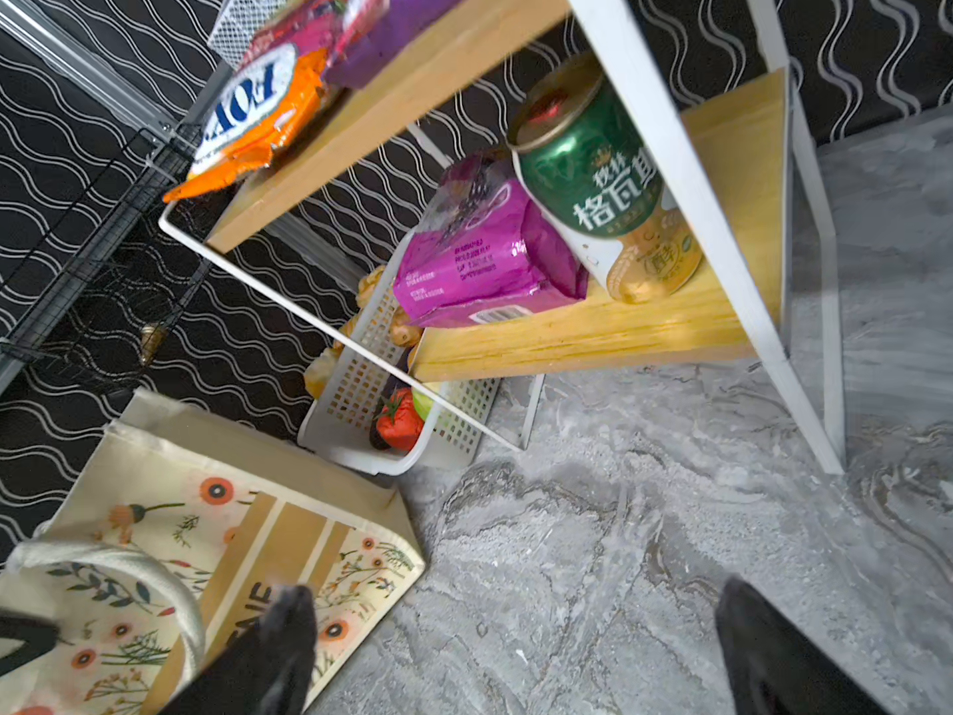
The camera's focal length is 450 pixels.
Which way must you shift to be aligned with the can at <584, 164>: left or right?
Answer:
right
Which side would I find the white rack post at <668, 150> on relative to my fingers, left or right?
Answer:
right
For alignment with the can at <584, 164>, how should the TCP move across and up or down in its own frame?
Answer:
3.1 cm right / 6.9 cm up
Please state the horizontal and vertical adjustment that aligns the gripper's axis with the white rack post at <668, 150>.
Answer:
4.8 cm right / 7.8 cm up
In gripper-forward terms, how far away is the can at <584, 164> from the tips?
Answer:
14.6 cm
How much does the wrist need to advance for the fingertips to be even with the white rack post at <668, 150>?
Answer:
8.7 cm
